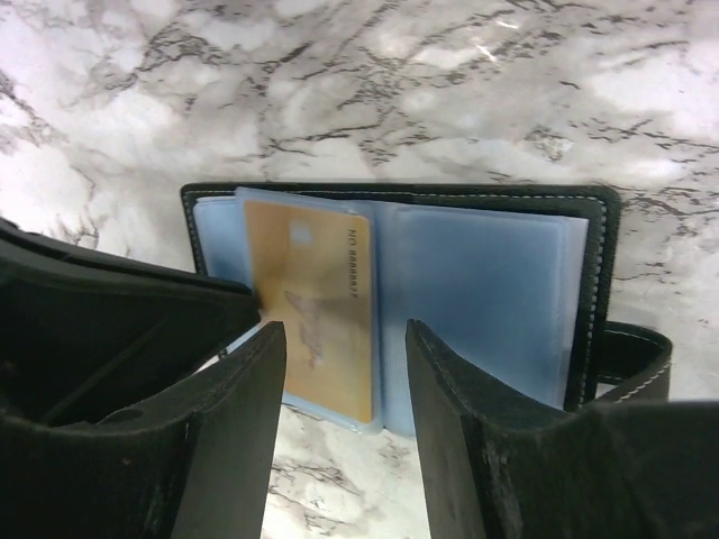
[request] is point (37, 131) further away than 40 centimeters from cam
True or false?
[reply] false
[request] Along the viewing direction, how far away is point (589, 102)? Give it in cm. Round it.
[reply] roughly 11 centimeters
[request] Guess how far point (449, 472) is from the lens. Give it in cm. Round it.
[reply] roughly 8 centimeters
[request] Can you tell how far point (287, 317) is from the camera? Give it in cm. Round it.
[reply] roughly 18 centimeters
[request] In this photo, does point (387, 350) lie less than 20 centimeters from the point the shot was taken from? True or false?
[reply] true
